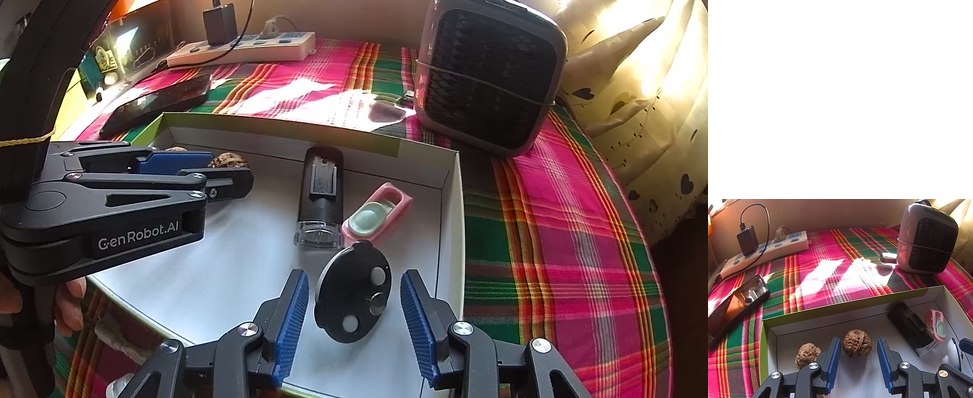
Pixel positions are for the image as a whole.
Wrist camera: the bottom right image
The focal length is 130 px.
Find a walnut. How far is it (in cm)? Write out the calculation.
Location: (856, 343)
Opposite edges: (842, 344), (872, 342)
Size in pixels = √((872 − 842)² + (344 − 342)²) = 30 px
True size ≈ 2.8 cm
Depth = focal length × true size ÷ size in pixels = 130 × 2.8 ÷ 30 = 12.1 cm
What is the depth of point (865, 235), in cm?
33.1
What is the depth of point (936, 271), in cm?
21.3
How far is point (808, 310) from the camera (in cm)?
11.7
